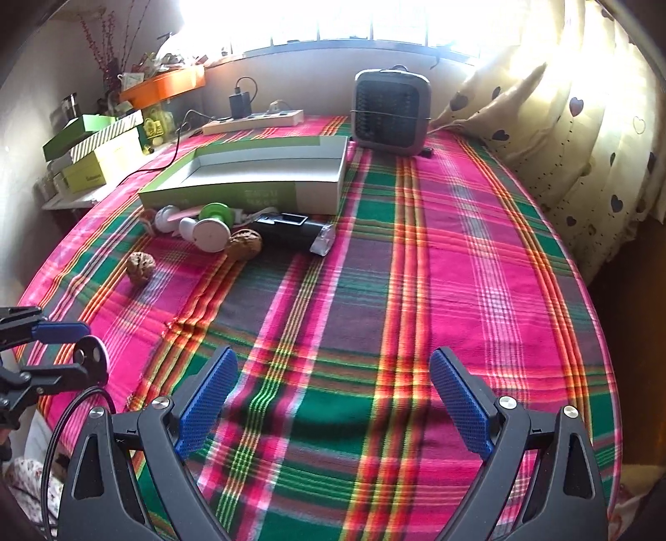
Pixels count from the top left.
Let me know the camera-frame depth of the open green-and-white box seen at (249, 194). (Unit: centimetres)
22.5 cm
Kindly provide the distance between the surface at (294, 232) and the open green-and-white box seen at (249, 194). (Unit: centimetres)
7.5 cm
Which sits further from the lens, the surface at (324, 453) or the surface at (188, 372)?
The surface at (188, 372)
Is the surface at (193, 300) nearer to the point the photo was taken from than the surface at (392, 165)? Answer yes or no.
Yes
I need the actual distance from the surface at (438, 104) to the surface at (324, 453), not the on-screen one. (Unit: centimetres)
70.0 cm
